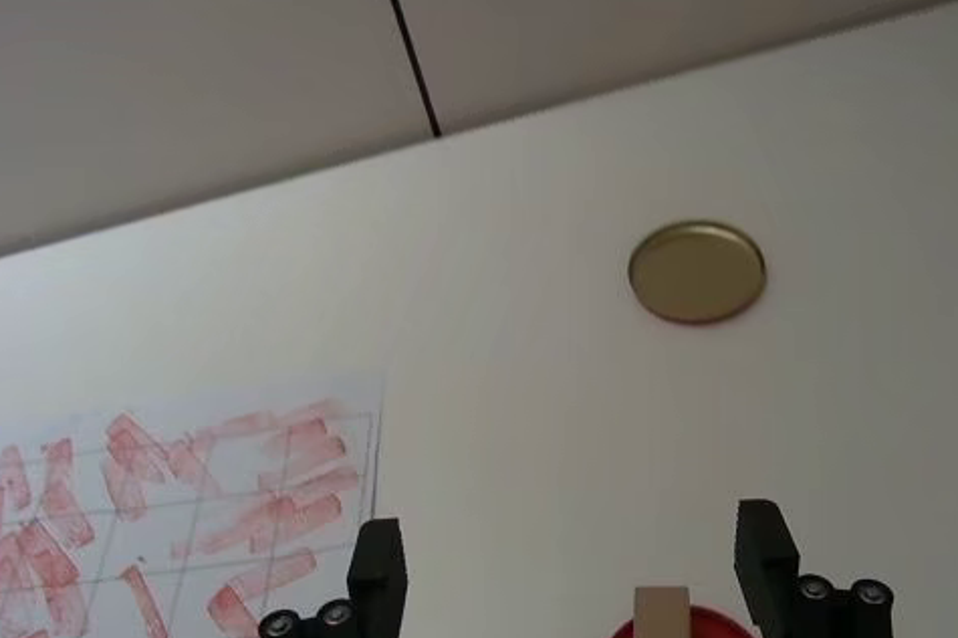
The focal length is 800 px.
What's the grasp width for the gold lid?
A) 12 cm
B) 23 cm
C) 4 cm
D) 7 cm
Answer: D)
